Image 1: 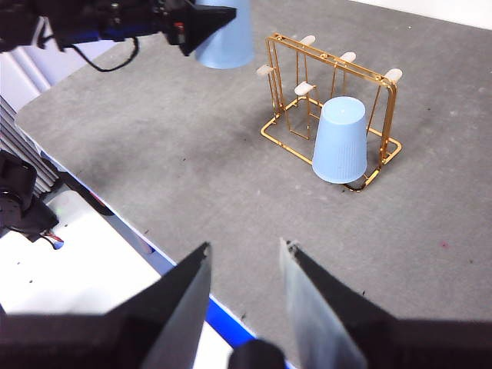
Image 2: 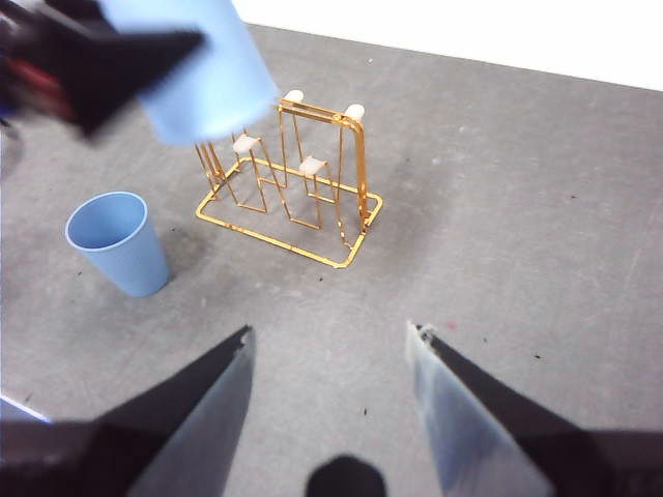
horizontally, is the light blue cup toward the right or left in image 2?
left
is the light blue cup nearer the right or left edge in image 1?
right
